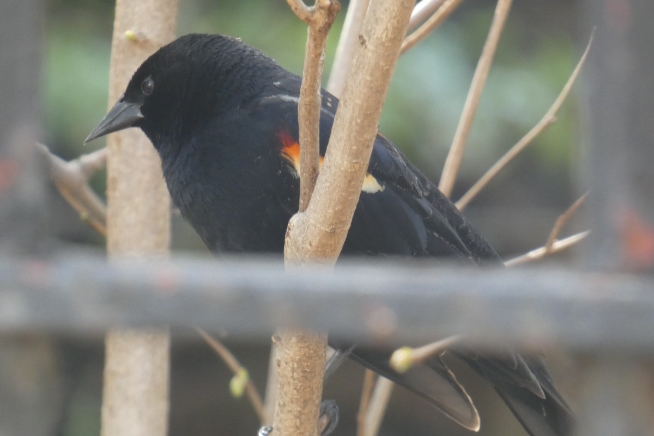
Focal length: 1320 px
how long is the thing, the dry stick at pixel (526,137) 8.5 centimetres
